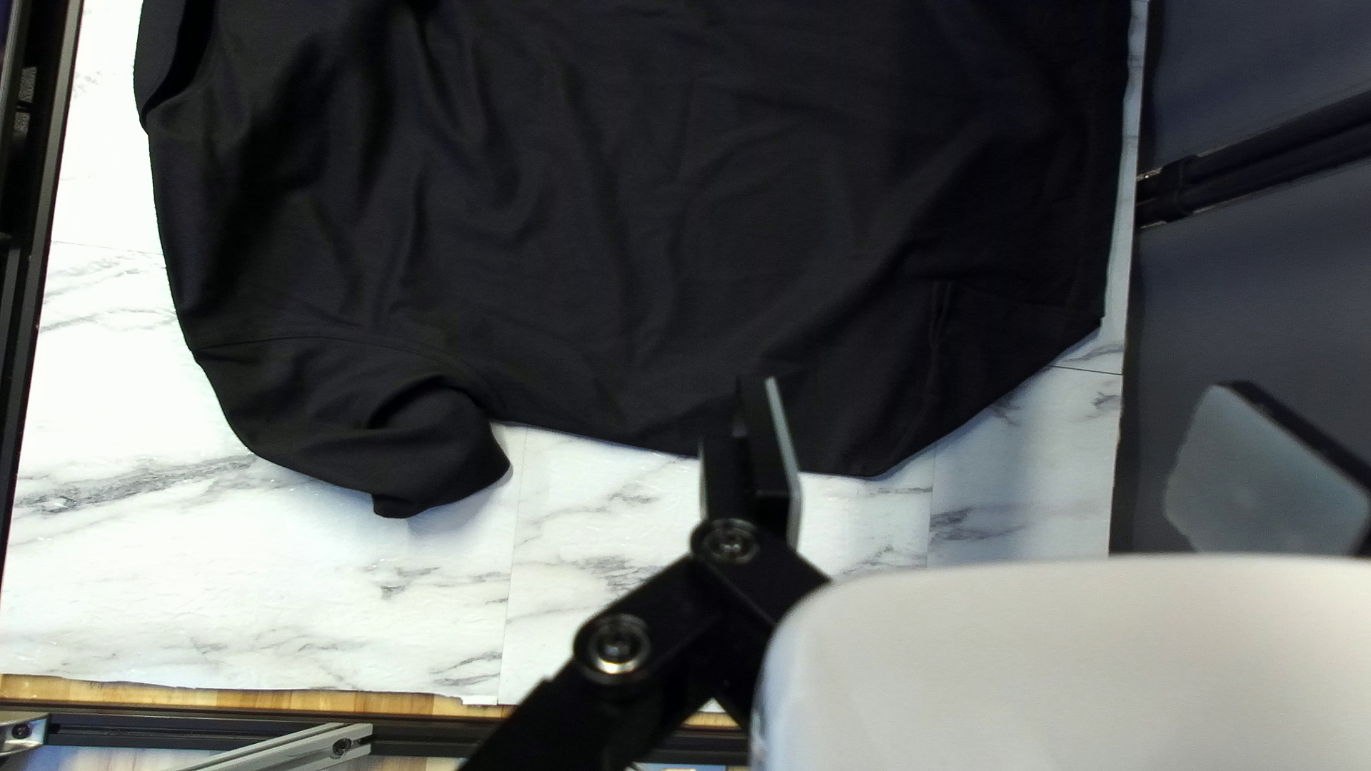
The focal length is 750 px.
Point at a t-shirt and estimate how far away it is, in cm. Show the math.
Location: (535, 213)
Edge pixels: (166, 258), (1107, 258)
Size in pixels = 1107 - 166 = 941 px
Physical size ≈ 67.1 cm
Distance from the camera = focal length * physical size / size in pixels = 750 * 67.1 / 941 = 53.5 cm
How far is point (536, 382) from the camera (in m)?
0.52
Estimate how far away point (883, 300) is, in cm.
56.4
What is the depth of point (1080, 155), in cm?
59.6
